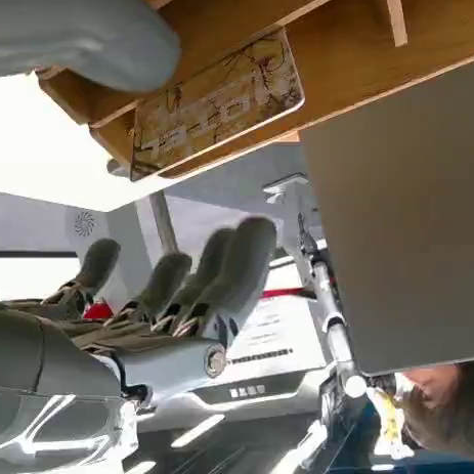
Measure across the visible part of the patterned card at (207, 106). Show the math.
True size ≈ 5.5 cm
Endpoints: (131, 142), (296, 65)
Size in pixels = √((296 - 131)² + (142 - 65)²) = 182 px
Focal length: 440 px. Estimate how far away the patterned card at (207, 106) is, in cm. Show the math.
Distance from the camera = focal length · true size / size in pixels = 440 · 5.5 / 182 = 13.3 cm
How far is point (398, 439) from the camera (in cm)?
180.2
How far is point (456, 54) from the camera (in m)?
0.13
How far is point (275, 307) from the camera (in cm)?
607.5
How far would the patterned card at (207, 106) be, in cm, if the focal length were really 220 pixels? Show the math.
Distance from the camera = focal length · true size / size in pixels = 220 · 5.5 / 182 = 6.6 cm
